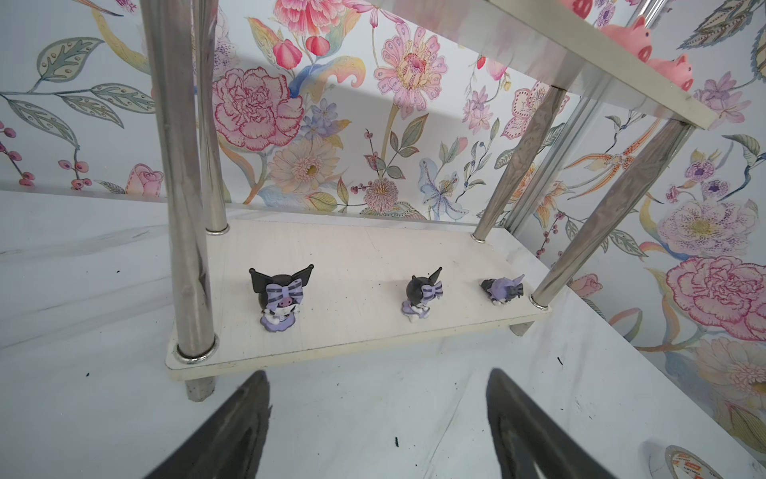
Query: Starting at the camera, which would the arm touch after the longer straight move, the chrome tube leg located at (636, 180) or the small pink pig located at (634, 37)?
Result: the chrome tube leg
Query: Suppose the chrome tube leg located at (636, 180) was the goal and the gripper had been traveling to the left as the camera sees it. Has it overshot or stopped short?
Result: overshot
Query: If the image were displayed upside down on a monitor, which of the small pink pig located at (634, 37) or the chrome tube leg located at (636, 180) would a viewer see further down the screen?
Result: the small pink pig
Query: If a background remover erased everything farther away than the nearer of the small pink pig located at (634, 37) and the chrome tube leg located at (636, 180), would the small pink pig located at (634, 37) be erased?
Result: no
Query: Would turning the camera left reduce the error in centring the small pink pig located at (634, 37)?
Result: no
